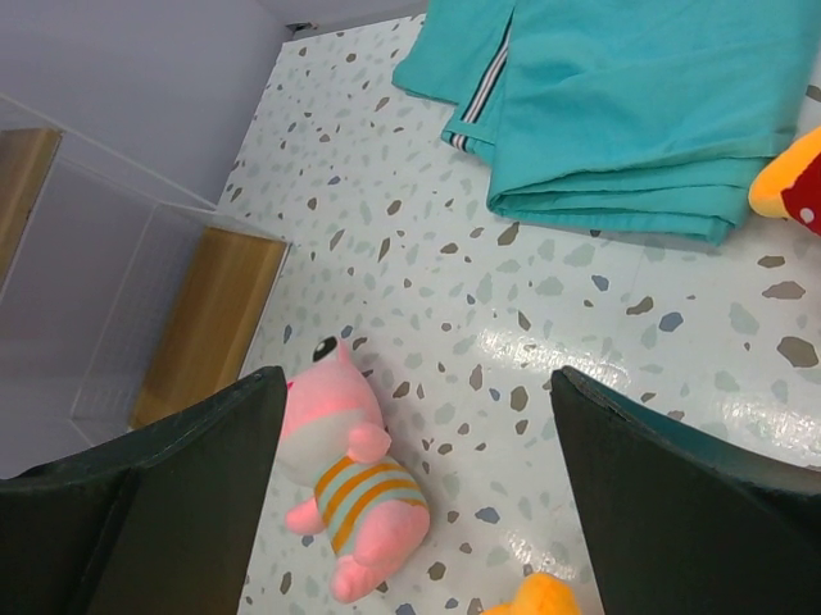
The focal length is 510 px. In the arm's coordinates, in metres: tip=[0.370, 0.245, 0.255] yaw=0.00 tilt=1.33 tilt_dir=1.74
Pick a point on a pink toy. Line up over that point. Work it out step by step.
Pink toy: pixel (347, 481)
Where the gripper would land: (625, 459)
Gap right in the image ≈ -0.182 m
Gap up in the image ≈ -0.010 m
Image right, in the arm's axes = (cos(yaw), sin(yaw)) = (cos(0.00), sin(0.00)) = (1.000, 0.000)
Image up, in the arm's axes = (-sin(yaw), cos(yaw)) = (0.000, 1.000)
Move = gap right × image right + gap up × image up = -0.182 × (1.000, 0.000) + (-0.010) × (0.000, 1.000) = (-0.182, -0.010) m
Target = tip + move = (0.370, 0.245) + (-0.182, -0.010) = (0.188, 0.235) m
Distance to move = √((-0.182)² + (-0.010)²) = 0.182 m
Lined up already (within 0.02 m)? 0.182 ≥ 0.02, so no
